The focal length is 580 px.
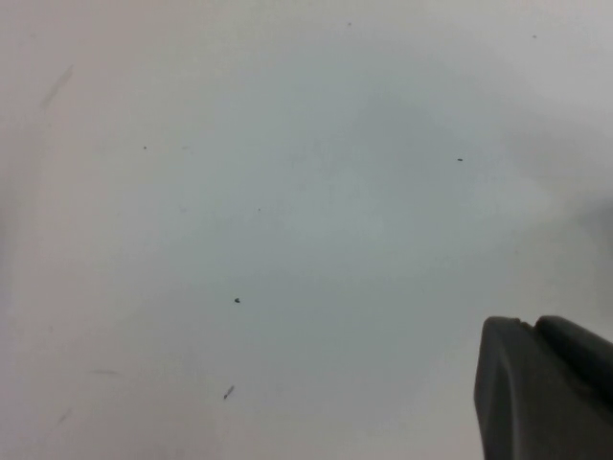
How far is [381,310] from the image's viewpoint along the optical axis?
0.973 ft

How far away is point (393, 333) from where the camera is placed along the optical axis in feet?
0.940

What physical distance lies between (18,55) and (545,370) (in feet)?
1.638

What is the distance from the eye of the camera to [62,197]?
37.8 cm

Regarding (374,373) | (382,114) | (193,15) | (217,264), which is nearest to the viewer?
(374,373)

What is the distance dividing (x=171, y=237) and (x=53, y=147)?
0.426ft

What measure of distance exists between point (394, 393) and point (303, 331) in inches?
2.21

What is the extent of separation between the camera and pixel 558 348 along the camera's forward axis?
10.0cm

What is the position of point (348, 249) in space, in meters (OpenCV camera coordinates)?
(0.022, 0.008, 0.326)

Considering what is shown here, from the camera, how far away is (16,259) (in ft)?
1.149

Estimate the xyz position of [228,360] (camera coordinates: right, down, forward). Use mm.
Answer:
(-40, 62, 289)

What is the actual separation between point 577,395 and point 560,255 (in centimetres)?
23.6

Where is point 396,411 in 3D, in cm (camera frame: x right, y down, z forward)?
(3.9, 7.8, 26.0)

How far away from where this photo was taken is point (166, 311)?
31.2cm

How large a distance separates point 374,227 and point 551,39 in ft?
0.705

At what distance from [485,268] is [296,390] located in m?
0.116

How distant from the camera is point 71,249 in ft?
1.148

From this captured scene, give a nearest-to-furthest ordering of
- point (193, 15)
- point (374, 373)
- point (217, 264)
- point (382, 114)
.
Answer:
point (374, 373) < point (217, 264) < point (382, 114) < point (193, 15)

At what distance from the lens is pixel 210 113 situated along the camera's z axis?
0.420 m

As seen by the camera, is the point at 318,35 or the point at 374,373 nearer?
the point at 374,373

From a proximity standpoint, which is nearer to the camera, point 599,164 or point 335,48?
point 599,164

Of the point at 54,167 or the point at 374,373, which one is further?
the point at 54,167

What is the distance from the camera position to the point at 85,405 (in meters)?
0.283
